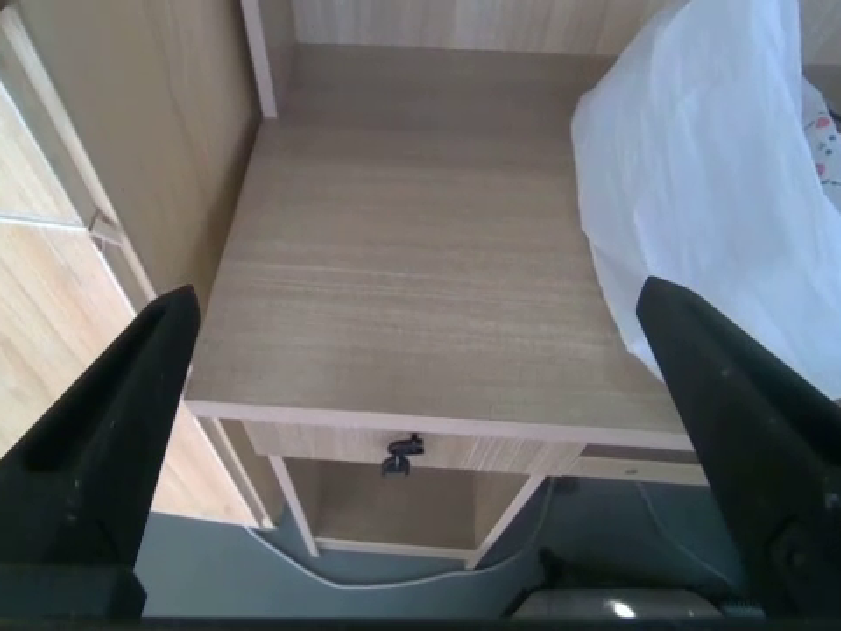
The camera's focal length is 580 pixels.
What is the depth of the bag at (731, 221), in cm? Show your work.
Actual size ~ 15.6 cm
Edges: (597, 271), (823, 188)
Size in pixels = sqrt((823 - 597)**2 + (271 - 188)**2) = 241 px
Depth = focal length * actual size / size in pixels = 580 * 15.6 / 241 = 37.5 cm
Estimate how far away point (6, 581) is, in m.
0.07
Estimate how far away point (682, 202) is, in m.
0.38
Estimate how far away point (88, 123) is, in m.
0.32
